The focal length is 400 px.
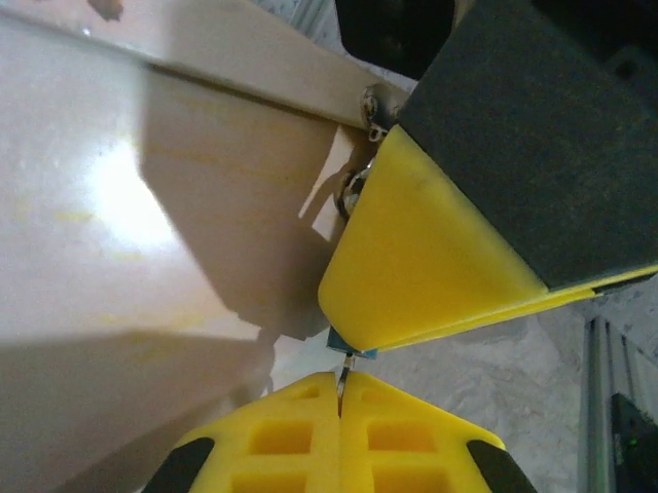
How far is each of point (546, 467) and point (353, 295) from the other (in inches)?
12.56

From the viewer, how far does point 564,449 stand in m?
0.333

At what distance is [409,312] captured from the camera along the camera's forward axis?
0.070m

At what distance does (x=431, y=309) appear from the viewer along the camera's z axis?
67 mm

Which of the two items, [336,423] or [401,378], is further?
[401,378]

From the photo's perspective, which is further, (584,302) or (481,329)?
(584,302)

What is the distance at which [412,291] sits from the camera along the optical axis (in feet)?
0.224

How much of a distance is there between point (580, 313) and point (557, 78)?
2.324 ft

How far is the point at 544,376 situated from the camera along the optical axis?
1.313 ft

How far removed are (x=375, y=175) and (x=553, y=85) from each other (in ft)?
0.094

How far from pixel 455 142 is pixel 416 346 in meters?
0.286

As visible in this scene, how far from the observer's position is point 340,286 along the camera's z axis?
7.9cm

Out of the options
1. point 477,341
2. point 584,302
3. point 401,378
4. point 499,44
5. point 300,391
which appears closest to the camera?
point 499,44

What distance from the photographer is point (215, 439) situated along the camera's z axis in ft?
0.210

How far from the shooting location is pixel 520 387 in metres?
0.364

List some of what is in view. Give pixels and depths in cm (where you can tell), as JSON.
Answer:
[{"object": "key", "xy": [342, 382], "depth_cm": 8.5}, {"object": "tiny blue padlock", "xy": [355, 352]}]

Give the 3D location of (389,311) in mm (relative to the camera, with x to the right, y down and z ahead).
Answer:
(10, 12, 73)

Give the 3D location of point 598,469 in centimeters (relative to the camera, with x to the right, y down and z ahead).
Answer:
(22.4, 18.9, 33.8)
